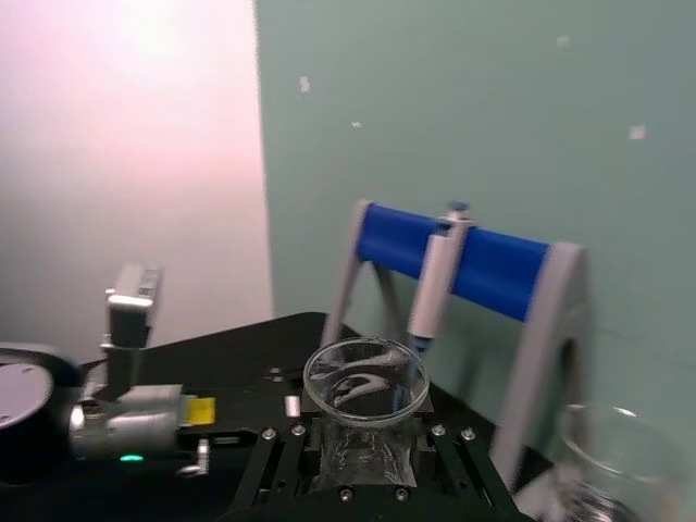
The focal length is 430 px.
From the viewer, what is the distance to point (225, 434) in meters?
0.34

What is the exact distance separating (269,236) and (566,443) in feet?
2.81

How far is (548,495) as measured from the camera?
0.42 m

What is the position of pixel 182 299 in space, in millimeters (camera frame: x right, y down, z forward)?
(-399, 94, 1045)

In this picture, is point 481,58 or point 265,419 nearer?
point 265,419

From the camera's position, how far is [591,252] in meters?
0.41

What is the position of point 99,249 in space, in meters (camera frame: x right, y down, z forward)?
(-0.542, -0.026, 0.938)

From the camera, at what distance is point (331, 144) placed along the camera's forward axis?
2.519ft

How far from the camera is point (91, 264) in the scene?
941 mm

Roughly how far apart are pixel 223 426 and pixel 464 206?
287 millimetres

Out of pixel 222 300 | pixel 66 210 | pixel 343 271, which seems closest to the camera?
pixel 343 271

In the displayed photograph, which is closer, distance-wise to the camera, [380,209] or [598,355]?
[598,355]

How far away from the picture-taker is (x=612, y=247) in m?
0.39

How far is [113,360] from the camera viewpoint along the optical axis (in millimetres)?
275

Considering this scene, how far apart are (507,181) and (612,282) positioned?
0.498 ft

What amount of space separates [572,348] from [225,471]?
1.227 feet

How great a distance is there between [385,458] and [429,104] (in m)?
0.50

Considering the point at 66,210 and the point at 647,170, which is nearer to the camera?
the point at 647,170

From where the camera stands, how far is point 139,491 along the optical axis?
0.43m

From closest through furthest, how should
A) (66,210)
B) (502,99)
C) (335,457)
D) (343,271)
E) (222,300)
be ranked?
1. (335,457)
2. (502,99)
3. (343,271)
4. (66,210)
5. (222,300)

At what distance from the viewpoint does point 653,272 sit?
1.206 feet

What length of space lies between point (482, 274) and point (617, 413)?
6.87 inches

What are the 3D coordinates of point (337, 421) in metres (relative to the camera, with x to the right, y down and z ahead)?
(-0.003, 0.053, 0.141)
